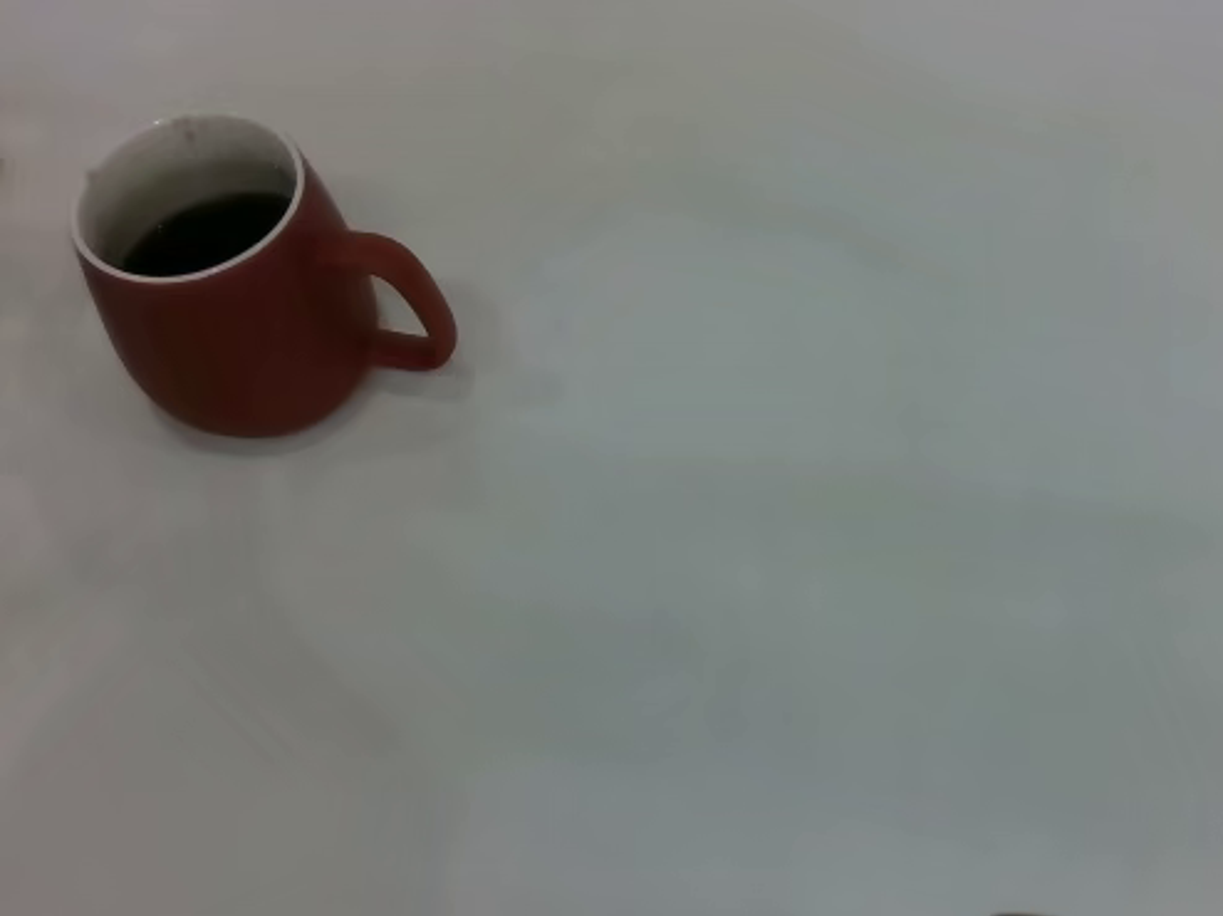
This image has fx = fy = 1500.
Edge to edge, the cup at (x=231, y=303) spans 97 mm.
